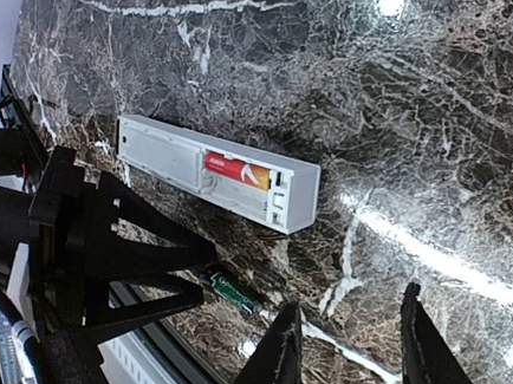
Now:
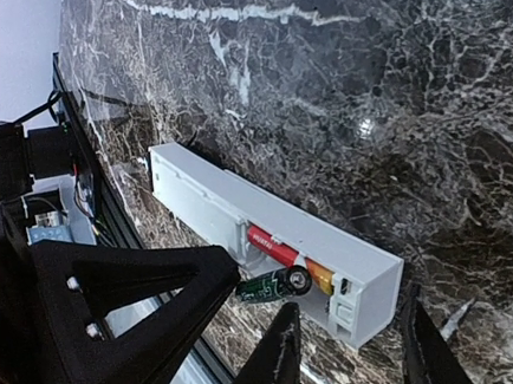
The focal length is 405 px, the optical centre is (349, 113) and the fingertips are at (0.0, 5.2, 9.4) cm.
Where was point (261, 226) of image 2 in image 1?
[216, 150]
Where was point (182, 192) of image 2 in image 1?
[149, 143]
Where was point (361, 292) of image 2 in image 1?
[291, 179]
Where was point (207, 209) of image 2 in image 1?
[171, 151]
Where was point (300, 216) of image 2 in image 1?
[245, 147]
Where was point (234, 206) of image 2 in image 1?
[195, 141]
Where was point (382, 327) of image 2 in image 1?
[307, 225]
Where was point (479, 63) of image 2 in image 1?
[367, 22]
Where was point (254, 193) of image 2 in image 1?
[208, 137]
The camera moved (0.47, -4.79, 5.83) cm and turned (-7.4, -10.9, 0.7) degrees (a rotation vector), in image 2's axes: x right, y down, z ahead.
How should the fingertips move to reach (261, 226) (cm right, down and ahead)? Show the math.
In image 1: (216, 150)
Lens distortion: small
With the camera's turn undone = (216, 150) rotated by (7.4, 10.9, -0.7) degrees = (298, 98)
Disparity in y = 98 - 226 = -128 px
Pixels from centre = 98 - 113 = -15 px
Depth = (focal length × move down - pixels from centre × move ahead) / disparity = (405 × (-4.79) - (-15) × 5.83) / (-128) = (-1939.95 - (-87.45)) / (-128) = -1852.5 / (-128) = 14.5 cm
Right of the camera ≈ -3.3 cm
Down from the camera ≈ 4.2 cm
From the fingertips = (right, down, depth) - fingertips = (-3.3, 4.2, 14.5) - (0.0, 5.2, 9.4) = (-3.3, -1.0, 5.1) cm
Between the fingers? no
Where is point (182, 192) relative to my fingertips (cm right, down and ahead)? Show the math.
In image 1: (149, 143)
Lens distortion: noticeable, but triangulation still works here
With the camera's turn undone = (149, 143) rotated by (7.4, 10.9, -0.7) degrees = (238, 92)
Disparity in y = 92 - 192 = -100 px
Pixels from centre = 92 - 113 = -21 px
Depth = (focal length × move down - pixels from centre × move ahead) / disparity = (405 × (-4.79) - (-21) × 5.83) / (-100) = (-1939.95 - (-122.43)) / (-100) = -1817.52 / (-100) = 18.2 cm
Right of the camera ≈ -8.1 cm
Down from the camera ≈ 3.8 cm
From the fingertips = (right, down, depth) - fingertips = (-8.1, 3.8, 18.2) - (0.0, 5.2, 9.4) = (-8.1, -1.4, 8.8) cm
Between the fingers? no
